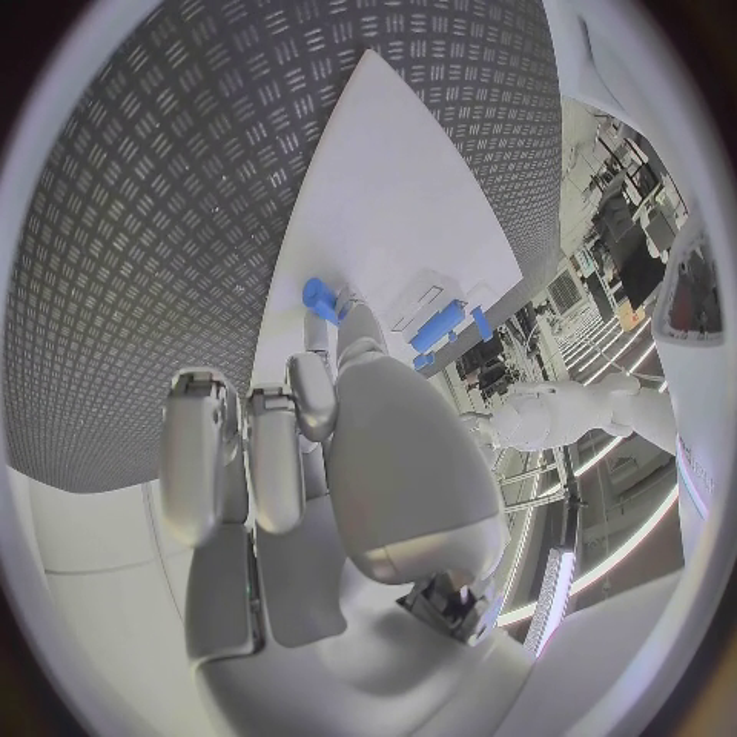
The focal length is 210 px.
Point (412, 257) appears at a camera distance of 13.6 centimeters.
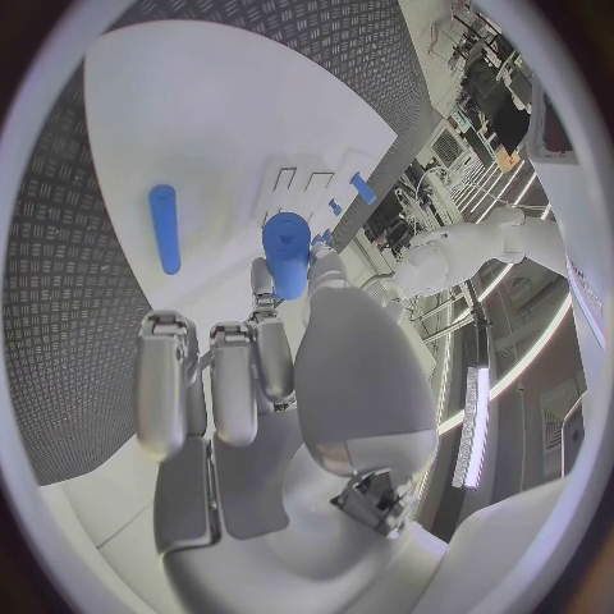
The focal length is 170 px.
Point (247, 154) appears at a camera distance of 9.8 centimeters.
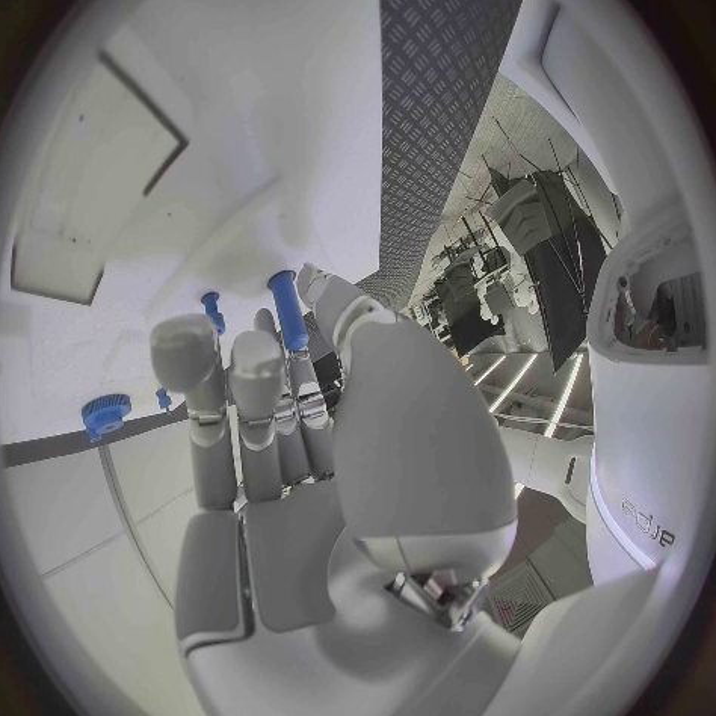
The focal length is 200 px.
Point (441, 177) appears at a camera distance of 12.7 centimeters.
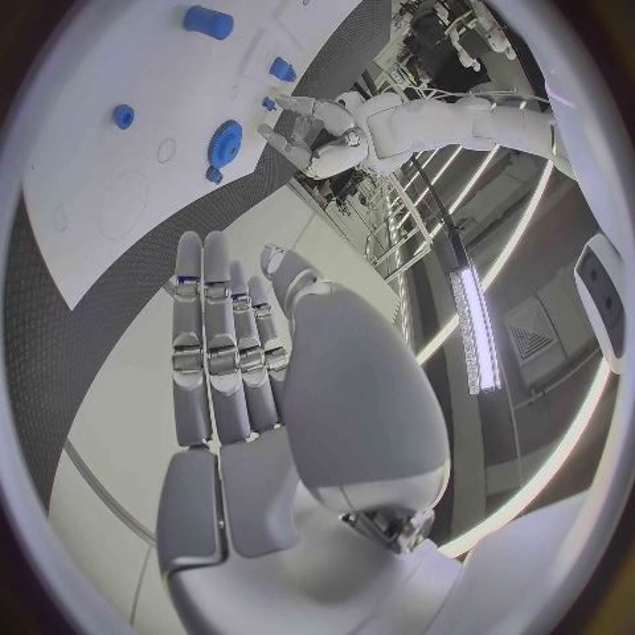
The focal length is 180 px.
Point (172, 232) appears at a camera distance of 21.9 centimeters.
